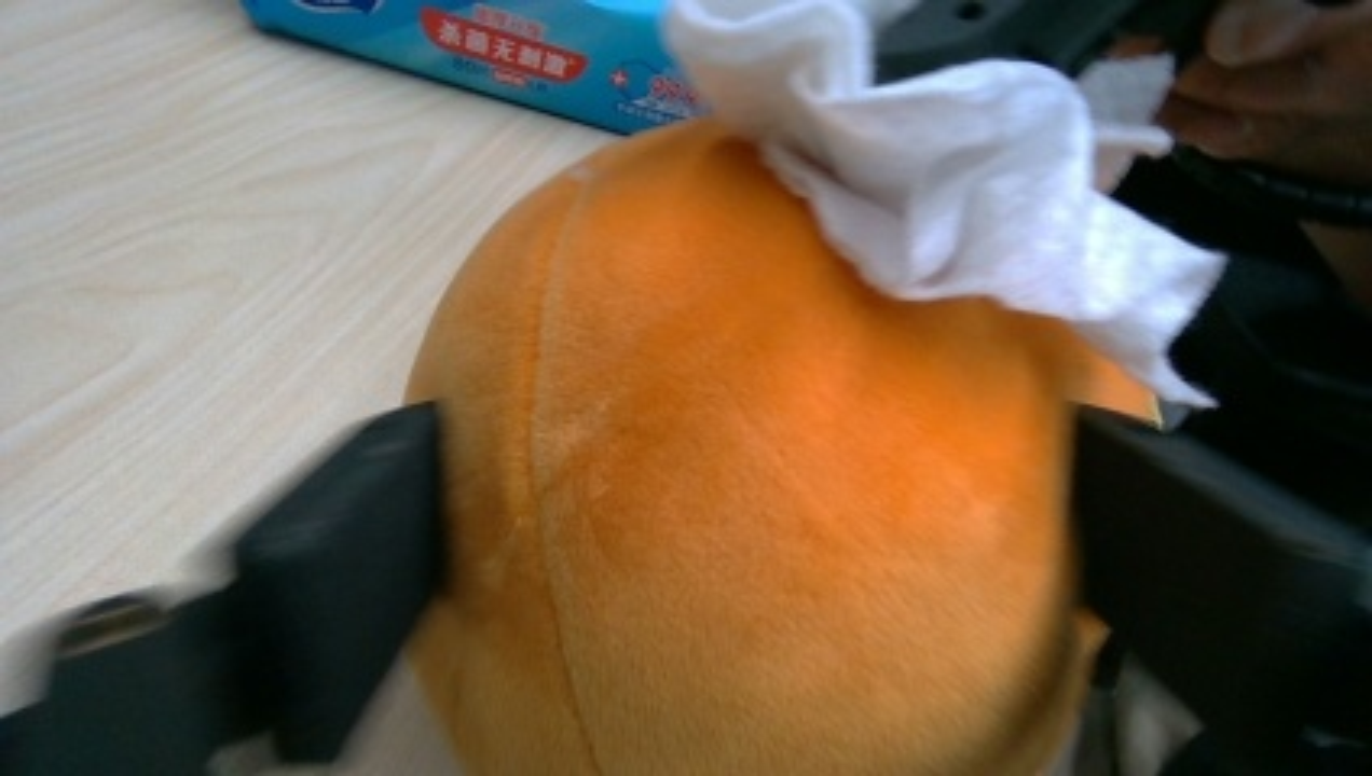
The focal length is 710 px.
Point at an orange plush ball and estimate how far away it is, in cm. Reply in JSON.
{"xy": [758, 593], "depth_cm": 7.3}
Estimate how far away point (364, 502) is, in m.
0.07
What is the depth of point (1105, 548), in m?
0.08
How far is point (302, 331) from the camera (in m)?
0.18
